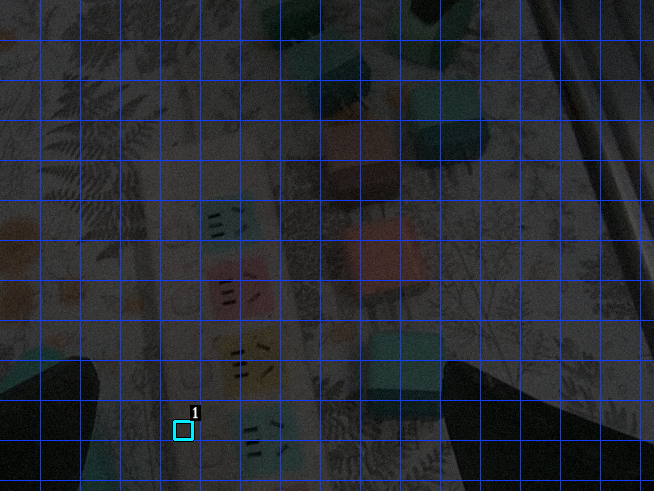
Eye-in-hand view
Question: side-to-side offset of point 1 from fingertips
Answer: With respect to the gripper tips, the lateral displacement of point 1 is 4.4 cm left.

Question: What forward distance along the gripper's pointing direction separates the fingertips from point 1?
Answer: To be level with point 1, the gripper must still advance 5.7 cm.

